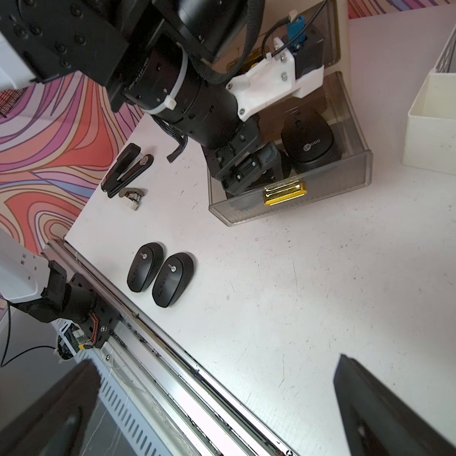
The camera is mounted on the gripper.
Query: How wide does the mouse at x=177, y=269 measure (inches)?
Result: I'd estimate 2.2 in.
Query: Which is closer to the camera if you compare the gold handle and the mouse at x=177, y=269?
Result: That would be the gold handle.
